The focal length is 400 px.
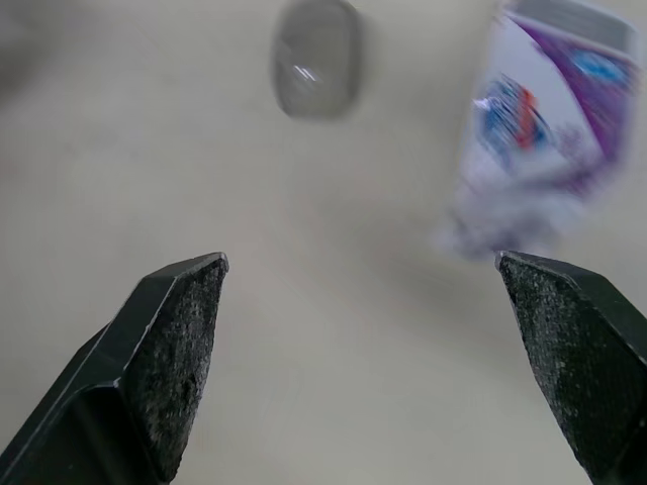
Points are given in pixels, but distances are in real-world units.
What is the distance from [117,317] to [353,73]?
0.617ft

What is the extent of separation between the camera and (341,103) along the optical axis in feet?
0.68

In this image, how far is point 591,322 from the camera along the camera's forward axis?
0.07m

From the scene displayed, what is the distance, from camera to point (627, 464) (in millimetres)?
60

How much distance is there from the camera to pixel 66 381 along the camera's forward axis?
0.184 ft

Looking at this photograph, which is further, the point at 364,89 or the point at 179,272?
the point at 364,89

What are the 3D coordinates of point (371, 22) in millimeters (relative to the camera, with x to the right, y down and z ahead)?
(27, -126, 225)

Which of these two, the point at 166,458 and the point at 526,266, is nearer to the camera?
the point at 166,458

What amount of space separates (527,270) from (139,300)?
8.1 cm

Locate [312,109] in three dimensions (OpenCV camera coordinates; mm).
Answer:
(-6, -70, 208)

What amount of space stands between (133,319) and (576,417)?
8.0 centimetres

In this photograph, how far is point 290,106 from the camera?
0.21 metres

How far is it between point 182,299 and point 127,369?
0.066ft

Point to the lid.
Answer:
[314,57]

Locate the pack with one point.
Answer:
(542,141)

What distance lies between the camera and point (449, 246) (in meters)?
0.16

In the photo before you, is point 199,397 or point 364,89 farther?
point 364,89

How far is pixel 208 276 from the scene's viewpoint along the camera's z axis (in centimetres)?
9.2

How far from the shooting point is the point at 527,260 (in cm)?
9.0
